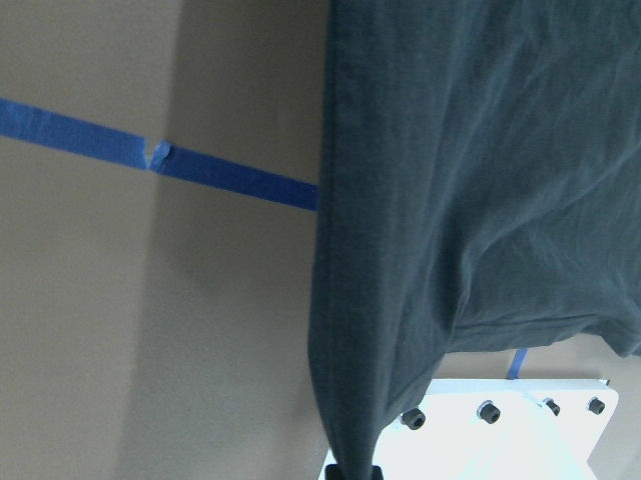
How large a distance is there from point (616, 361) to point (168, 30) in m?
0.38

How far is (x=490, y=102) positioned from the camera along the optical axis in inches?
7.93

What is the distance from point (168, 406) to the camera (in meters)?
0.18

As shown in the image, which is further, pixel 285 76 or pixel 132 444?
pixel 132 444

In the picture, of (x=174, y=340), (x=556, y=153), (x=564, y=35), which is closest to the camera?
(x=174, y=340)

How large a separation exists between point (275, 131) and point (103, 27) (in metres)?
0.06

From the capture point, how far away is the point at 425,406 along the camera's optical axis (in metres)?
0.24

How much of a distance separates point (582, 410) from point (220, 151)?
303 mm

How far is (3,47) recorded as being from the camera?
122 mm

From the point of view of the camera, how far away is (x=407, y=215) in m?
0.17

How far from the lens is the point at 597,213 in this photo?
26.5 cm

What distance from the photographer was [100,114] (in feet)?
0.45

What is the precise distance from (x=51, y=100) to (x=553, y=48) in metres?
0.20

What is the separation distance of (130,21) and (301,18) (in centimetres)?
5.4

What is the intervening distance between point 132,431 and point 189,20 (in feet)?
0.49

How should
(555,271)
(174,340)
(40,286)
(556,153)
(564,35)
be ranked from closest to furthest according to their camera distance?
(40,286), (174,340), (564,35), (556,153), (555,271)

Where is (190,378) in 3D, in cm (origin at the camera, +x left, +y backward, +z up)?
(5.2, -18.5, -5.4)

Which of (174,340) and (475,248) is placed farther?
(475,248)

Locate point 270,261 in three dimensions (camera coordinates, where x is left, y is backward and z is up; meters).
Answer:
(0.020, -0.183, -0.007)

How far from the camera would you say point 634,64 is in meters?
0.23

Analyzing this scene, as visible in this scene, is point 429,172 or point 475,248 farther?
point 475,248

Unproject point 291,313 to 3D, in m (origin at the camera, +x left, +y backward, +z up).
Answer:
(0.012, -0.196, -0.030)

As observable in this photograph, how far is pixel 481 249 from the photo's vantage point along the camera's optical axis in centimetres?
22.6
